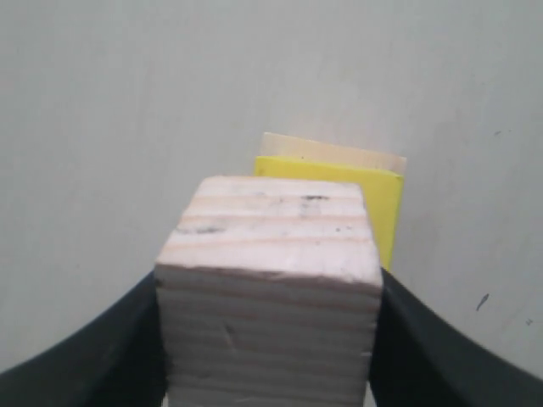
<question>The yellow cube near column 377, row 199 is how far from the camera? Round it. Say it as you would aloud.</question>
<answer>sixteen centimetres</answer>
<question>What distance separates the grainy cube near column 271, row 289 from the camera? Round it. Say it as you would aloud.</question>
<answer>eight centimetres</answer>
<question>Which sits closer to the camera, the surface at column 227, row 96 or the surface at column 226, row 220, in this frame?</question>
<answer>the surface at column 226, row 220</answer>
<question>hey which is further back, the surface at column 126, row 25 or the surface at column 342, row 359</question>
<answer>the surface at column 126, row 25</answer>
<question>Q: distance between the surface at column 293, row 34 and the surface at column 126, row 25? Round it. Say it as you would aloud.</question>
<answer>thirteen centimetres</answer>
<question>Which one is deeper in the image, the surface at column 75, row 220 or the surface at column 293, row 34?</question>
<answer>the surface at column 75, row 220</answer>
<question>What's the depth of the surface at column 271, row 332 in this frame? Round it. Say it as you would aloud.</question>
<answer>nine centimetres</answer>
